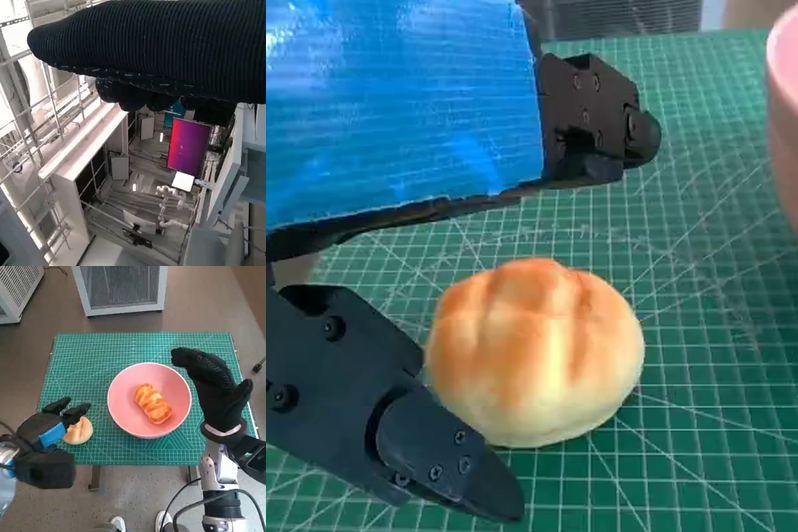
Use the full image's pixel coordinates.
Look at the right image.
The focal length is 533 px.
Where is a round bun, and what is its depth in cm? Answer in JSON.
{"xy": [534, 351], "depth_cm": 16.8}
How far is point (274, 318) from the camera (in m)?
0.07
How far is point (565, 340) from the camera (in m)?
0.17
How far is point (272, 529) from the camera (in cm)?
18.0
